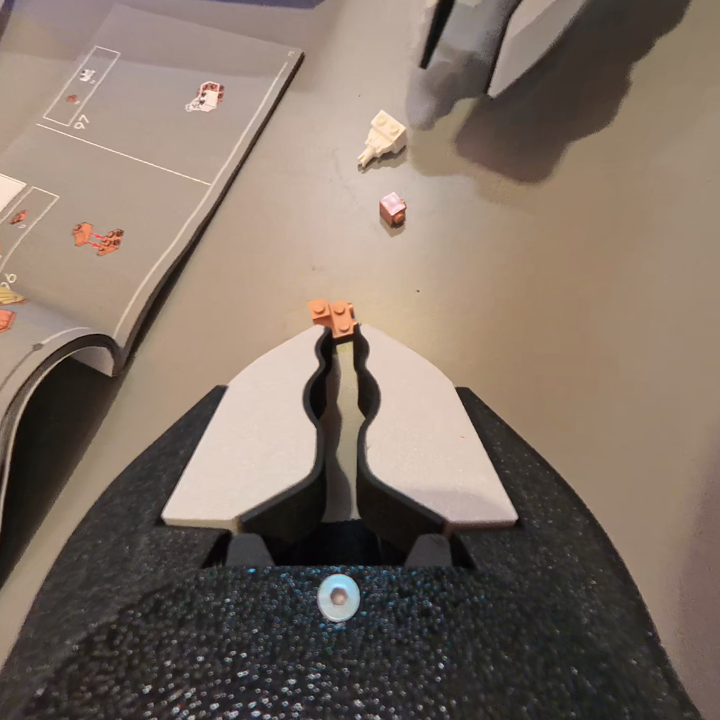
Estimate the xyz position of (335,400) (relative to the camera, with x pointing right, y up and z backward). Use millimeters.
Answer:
(-11, -17, -147)

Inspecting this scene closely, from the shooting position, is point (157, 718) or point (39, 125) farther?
point (39, 125)

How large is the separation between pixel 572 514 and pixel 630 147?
0.605 ft

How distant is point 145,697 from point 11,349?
132mm

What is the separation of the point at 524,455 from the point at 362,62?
0.21m

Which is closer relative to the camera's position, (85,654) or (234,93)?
(85,654)

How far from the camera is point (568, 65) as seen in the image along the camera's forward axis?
181 millimetres

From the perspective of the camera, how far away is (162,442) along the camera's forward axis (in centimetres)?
7.6

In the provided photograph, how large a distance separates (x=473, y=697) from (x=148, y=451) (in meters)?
0.07

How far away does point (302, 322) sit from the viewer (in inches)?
6.12

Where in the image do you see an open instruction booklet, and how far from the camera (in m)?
(130,167), 0.176 m

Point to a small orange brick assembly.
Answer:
(335, 318)

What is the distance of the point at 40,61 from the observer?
0.20 meters

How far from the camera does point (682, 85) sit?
17.5 cm

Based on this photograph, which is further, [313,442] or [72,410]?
[72,410]

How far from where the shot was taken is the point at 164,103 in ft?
0.61

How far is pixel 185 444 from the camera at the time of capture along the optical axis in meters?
0.07

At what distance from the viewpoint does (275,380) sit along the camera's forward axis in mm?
96

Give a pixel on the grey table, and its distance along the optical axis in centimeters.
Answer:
(514, 347), 14.9 centimeters

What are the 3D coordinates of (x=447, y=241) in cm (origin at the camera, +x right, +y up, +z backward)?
(3.9, 5.4, -16.2)
